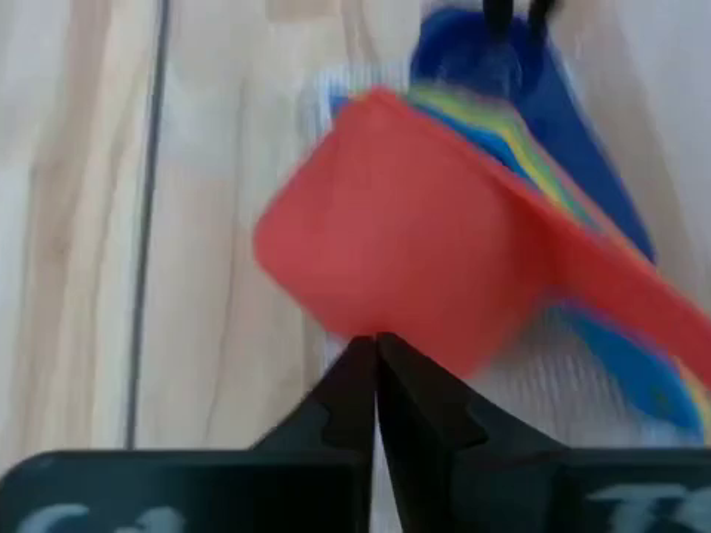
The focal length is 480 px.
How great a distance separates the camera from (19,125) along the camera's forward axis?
0.238 m

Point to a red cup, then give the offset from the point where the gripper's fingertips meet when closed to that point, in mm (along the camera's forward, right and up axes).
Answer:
(400, 245), offset (9, 7, 25)

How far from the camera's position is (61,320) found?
0.200 m

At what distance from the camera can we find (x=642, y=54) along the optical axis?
0.211 meters

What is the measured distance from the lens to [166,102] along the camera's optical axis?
23.2cm

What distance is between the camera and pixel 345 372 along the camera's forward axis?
0.083 meters

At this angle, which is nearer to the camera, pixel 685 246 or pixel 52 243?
pixel 685 246

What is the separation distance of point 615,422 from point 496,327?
0.260 feet

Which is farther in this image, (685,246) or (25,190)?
(25,190)

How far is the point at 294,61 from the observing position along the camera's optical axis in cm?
23.2

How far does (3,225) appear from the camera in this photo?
0.718ft

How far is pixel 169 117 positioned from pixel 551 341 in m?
0.196

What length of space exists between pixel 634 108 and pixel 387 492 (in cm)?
18.1

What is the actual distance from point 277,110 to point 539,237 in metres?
0.149

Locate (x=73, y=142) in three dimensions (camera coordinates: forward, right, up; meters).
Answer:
(0.230, -0.141, 0.062)

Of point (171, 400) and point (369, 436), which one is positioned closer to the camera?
point (369, 436)

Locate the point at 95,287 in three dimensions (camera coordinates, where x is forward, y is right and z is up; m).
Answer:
(0.203, -0.114, -0.009)

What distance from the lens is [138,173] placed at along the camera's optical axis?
0.722ft
